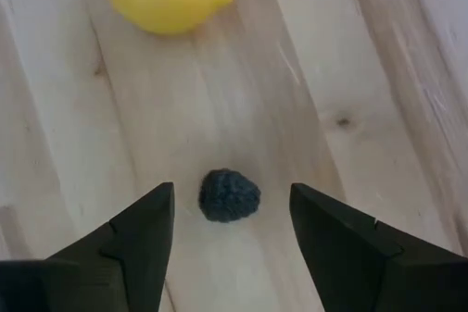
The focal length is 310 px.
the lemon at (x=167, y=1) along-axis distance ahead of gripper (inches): 1.3
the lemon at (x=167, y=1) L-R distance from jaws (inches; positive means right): -1.1
